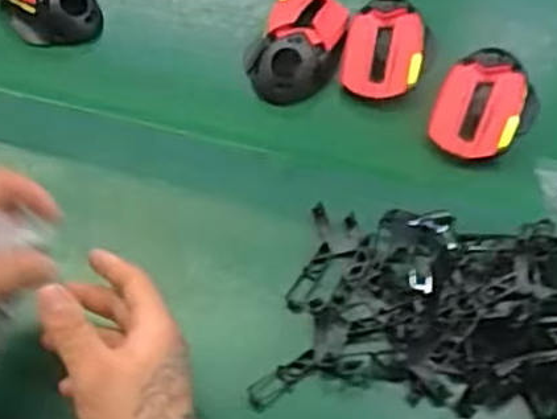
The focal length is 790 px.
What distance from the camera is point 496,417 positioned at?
536 mm

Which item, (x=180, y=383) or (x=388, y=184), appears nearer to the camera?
(x=180, y=383)

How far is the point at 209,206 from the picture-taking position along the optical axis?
618 millimetres

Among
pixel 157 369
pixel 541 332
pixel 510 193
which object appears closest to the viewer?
pixel 157 369

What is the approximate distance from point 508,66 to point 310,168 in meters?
0.175

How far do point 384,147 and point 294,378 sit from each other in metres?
0.208

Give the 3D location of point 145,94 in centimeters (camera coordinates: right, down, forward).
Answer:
(-11.7, -10.1, 68.3)

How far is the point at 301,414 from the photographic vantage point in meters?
0.536

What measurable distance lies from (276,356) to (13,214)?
8.01 inches

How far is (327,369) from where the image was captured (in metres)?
0.539

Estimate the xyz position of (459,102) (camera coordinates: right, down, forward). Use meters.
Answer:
(0.142, -0.084, 0.640)

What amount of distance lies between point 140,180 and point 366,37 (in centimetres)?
22.3

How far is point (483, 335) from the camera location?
53.9 centimetres

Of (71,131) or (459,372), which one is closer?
(459,372)

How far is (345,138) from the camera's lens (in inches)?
25.65

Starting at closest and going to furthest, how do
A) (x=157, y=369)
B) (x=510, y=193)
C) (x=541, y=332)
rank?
(x=157, y=369)
(x=541, y=332)
(x=510, y=193)

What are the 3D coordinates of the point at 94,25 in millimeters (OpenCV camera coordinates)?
(-164, -164, 691)

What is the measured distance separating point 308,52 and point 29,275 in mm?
316

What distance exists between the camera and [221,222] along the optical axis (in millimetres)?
608

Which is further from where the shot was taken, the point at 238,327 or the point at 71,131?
the point at 71,131

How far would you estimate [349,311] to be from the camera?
0.562 meters

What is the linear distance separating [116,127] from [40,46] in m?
0.118

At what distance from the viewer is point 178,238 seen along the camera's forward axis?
1.981 feet
